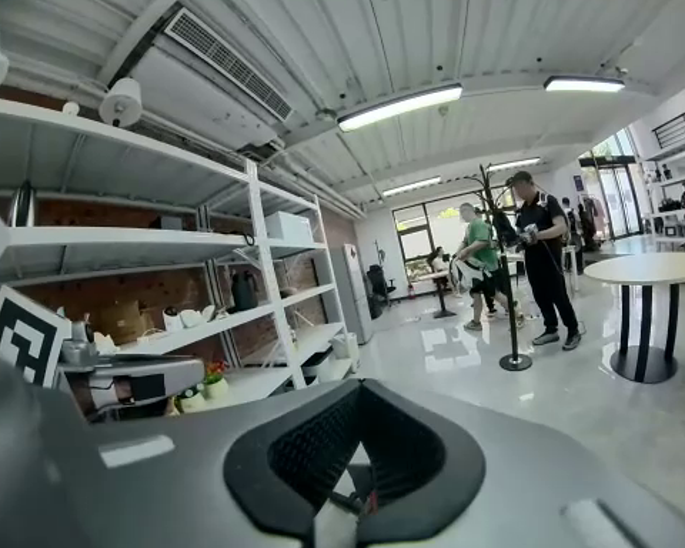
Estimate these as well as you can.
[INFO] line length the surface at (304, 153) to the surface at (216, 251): 7.3 ft.
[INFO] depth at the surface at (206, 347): 4.6 ft.
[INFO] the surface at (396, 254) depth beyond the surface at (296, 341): 11.4 ft.
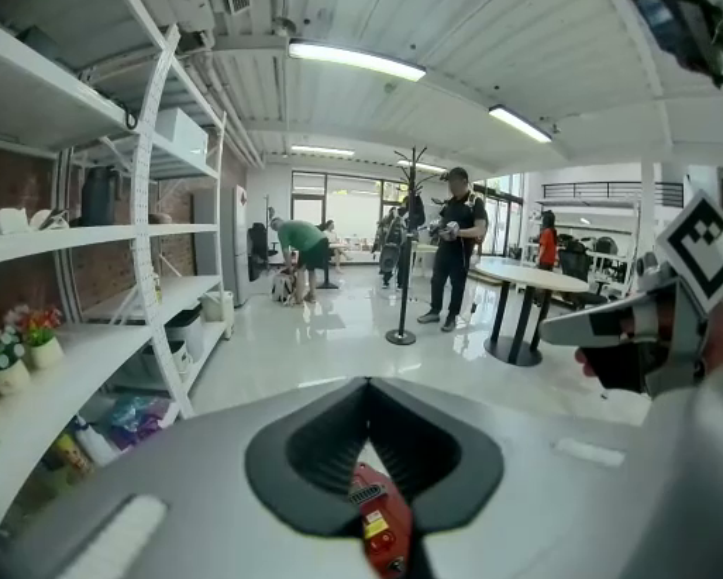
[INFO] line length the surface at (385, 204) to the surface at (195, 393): 16.3 ft.
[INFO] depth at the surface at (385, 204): 16.2 ft.
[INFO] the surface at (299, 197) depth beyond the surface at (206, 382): 11.0 ft.
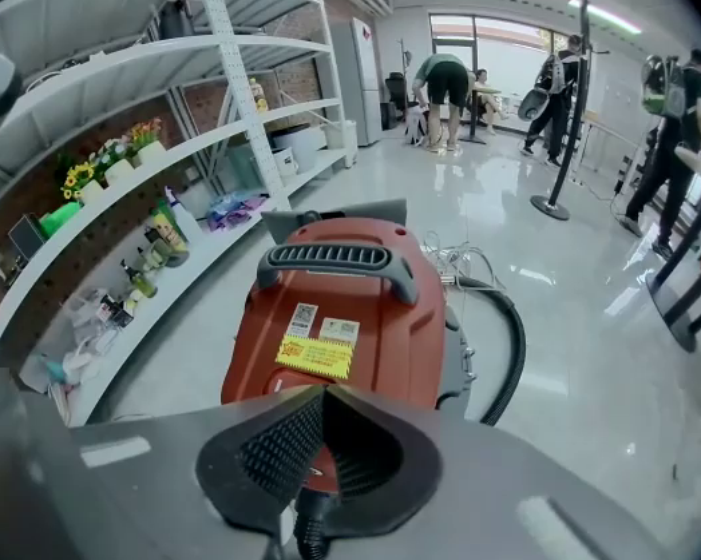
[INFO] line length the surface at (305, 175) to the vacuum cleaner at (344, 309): 4.1 ft.
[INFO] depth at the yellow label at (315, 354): 0.5 ft.
